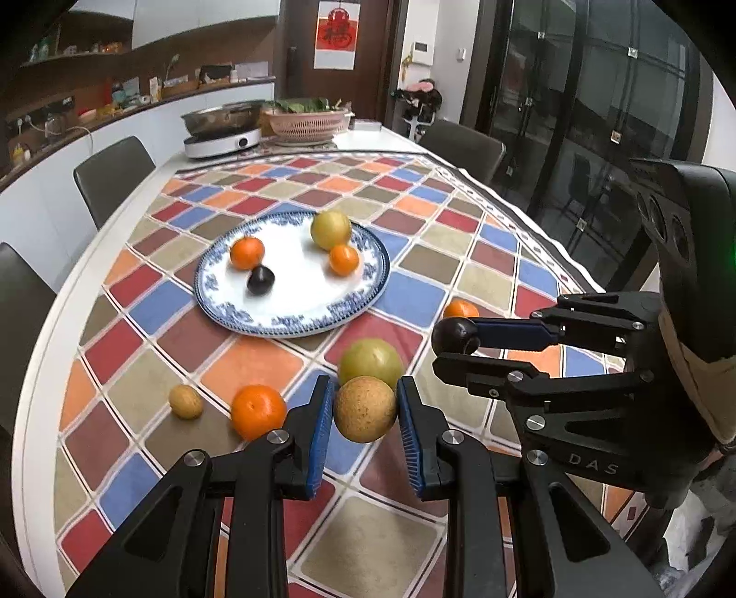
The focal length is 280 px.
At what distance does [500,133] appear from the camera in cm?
143.6

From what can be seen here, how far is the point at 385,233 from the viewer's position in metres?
0.38

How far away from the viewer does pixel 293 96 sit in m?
1.72

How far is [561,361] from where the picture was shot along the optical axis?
0.25 meters

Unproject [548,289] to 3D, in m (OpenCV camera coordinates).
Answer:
(0.256, -0.033, 0.334)

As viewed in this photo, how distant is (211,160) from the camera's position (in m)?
0.61

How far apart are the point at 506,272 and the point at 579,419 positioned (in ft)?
1.01

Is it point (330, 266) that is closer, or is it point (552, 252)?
point (330, 266)

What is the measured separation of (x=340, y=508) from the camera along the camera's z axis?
150mm

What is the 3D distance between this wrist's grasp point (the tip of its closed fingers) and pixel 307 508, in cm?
9.9

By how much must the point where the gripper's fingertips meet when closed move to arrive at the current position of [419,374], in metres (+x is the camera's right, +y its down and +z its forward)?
(0.046, 0.016, 0.098)

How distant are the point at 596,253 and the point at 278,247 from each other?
141.5cm

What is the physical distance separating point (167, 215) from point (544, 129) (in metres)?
1.73

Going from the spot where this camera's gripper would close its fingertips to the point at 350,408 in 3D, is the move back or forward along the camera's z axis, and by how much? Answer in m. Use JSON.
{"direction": "back", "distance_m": 0.026}

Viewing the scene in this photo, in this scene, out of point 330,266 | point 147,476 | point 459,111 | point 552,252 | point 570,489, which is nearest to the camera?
point 570,489

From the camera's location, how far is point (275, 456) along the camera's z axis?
0.231 ft

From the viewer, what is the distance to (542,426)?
8.1 centimetres

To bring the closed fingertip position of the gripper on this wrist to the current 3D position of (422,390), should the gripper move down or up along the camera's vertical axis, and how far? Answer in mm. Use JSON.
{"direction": "down", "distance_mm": 28}

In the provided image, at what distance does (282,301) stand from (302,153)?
22.18 inches

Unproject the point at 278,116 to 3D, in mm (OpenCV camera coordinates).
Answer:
(-234, -531, 602)

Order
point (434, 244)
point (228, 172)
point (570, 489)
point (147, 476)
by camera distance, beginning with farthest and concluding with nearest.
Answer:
point (228, 172) > point (434, 244) > point (147, 476) > point (570, 489)

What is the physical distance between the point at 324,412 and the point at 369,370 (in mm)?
89

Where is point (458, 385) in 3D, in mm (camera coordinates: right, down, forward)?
(49, 38, 138)

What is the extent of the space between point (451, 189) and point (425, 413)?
22.20 inches

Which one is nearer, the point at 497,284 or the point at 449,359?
the point at 449,359

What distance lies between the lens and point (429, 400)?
21.2 cm

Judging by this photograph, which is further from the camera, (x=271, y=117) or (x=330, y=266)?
(x=271, y=117)
